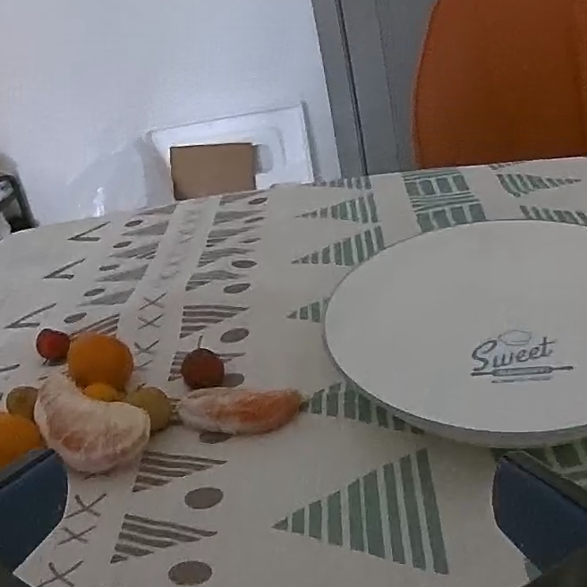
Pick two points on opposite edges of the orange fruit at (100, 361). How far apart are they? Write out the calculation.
Real size ≈ 4.1 cm
Edges: (67, 357), (133, 366)
Apparent size = √((133 − 67)² + (366 − 357)²) = 67 px
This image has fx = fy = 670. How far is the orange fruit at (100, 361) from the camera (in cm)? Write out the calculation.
Depth = focal length × real size ÷ apparent size = 670 × 4.1 ÷ 67 = 41.0 cm
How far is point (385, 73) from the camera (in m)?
1.690
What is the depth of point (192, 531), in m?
0.290
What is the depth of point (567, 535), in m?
0.094
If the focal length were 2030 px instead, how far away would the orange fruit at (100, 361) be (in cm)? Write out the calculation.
Depth = focal length × real size ÷ apparent size = 2030 × 4.1 ÷ 67 = 124.2 cm
